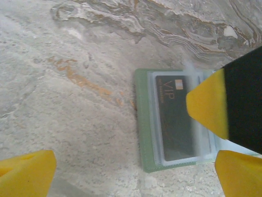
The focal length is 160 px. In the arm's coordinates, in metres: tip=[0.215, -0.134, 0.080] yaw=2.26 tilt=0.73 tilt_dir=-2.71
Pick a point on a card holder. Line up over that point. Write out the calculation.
Card holder: at (142, 123)
Going straight down, the gripper lands at: (120, 151)
Error right in the image ≈ 0.021 m
Error up in the image ≈ 0.027 m
Image right, in the arm's axes = (cos(yaw), sin(yaw)) = (cos(2.26), sin(2.26)) = (-0.636, 0.772)
Image up, in the arm's axes = (-sin(yaw), cos(yaw)) = (-0.772, -0.636)
Move = error right * image right + error up * image up = 0.021 * (-0.636, 0.772) + 0.027 * (-0.772, -0.636) = (-0.034, -0.001) m
Goal = tip + move = (0.215, -0.134) + (-0.034, -0.001) = (0.181, -0.135) m
Length of the move = sqrt((-0.034)^2 + (-0.001)^2) = 0.034 m
Lined up before the move (within 0.02 m)? 0.034 >= 0.02, so no
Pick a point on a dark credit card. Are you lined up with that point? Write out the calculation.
Dark credit card: at (176, 120)
Going straight down, the gripper lands at: (120, 151)
Error right in the image ≈ 0.055 m
Error up in the image ≈ 0.029 m
Image right, in the arm's axes = (cos(yaw), sin(yaw)) = (cos(2.26), sin(2.26)) = (-0.636, 0.772)
Image up, in the arm's axes = (-sin(yaw), cos(yaw)) = (-0.772, -0.636)
Move = error right * image right + error up * image up = 0.055 * (-0.636, 0.772) + 0.029 * (-0.772, -0.636) = (-0.057, 0.024) m
Goal = tip + move = (0.215, -0.134) + (-0.057, 0.024) = (0.158, -0.110) m
Length of the move = sqrt((-0.057)^2 + 0.024^2) = 0.062 m
Lined up (within 0.02 m)? 0.062 >= 0.02, so no
